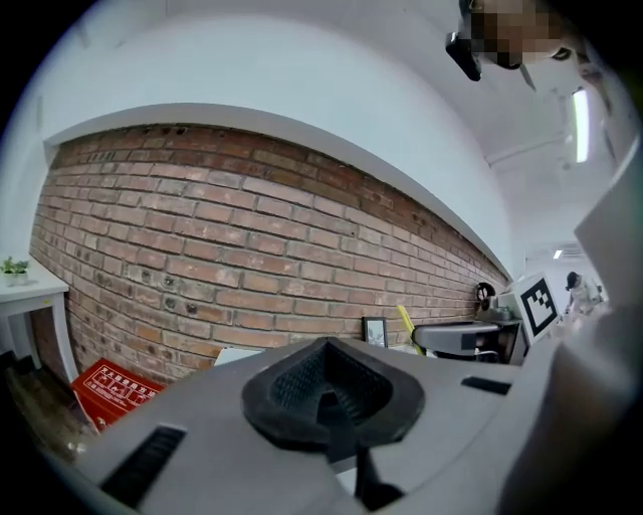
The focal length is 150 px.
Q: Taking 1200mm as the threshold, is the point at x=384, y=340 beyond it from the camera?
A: no
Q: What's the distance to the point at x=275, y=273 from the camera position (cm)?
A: around 44.6cm
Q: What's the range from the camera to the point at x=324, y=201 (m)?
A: around 0.510m
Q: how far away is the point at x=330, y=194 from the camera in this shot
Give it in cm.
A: around 51.9cm
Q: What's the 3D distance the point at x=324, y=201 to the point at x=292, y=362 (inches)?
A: around 20.0in
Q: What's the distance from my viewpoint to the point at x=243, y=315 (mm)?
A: around 406mm
